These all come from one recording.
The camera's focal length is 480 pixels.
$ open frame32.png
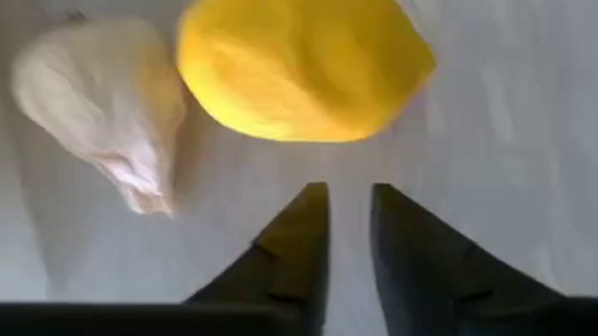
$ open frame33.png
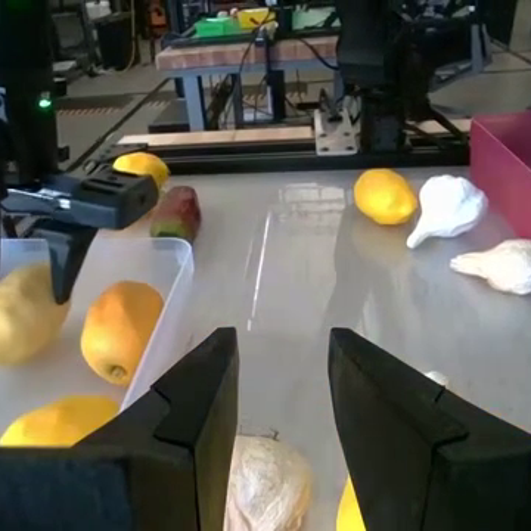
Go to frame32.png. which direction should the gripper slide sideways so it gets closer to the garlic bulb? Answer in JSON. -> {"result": "left"}
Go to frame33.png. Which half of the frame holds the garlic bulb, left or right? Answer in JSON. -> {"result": "right"}
